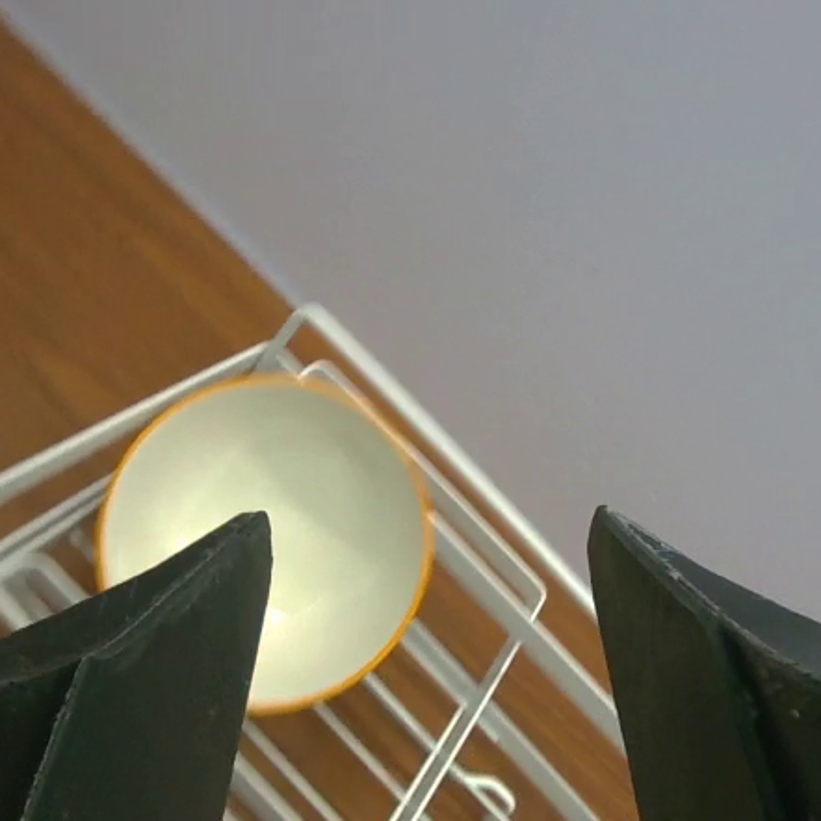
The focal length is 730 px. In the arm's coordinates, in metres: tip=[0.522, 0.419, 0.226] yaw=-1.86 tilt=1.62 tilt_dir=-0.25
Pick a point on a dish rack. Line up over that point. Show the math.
Dish rack: at (13, 584)
Where the gripper would land: (131, 793)
Offset right in the picture ≈ -0.067 m
Offset up in the picture ≈ 0.065 m
Picture right, in the arm's axes = (cos(yaw), sin(yaw)) = (cos(-1.86), sin(-1.86)) = (-0.285, -0.958)
Picture up, in the arm's axes = (-sin(yaw), cos(yaw)) = (0.958, -0.285)
Move = offset right × picture right + offset up × picture up = -0.067 × (-0.285, -0.958) + 0.065 × (0.958, -0.285) = (0.081, 0.046) m
New position = tip + move = (0.522, 0.419) + (0.081, 0.046) = (0.603, 0.465) m
Distance to move = √(0.081² + 0.046²) = 0.093 m
Lined up before moving (within 0.02 m)? 0.093 ≥ 0.02, so no
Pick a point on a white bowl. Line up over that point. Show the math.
White bowl: at (285, 446)
Where the gripper would land: (131, 793)
Offset right in the picture ≈ -0.003 m
Offset up in the picture ≈ 0.090 m
Picture right, in the arm's axes = (cos(yaw), sin(yaw)) = (cos(-1.86), sin(-1.86)) = (-0.285, -0.958)
Picture up, in the arm's axes = (-sin(yaw), cos(yaw)) = (0.958, -0.285)
Move = offset right × picture right + offset up × picture up = -0.003 × (-0.285, -0.958) + 0.090 × (0.958, -0.285) = (0.087, -0.023) m
New position = tip + move = (0.522, 0.419) + (0.087, -0.023) = (0.609, 0.396) m
Distance to move = √(0.087² + (-0.023)²) = 0.090 m
Lined up before moving (within 0.02 m)? 0.090 ≥ 0.02, so no
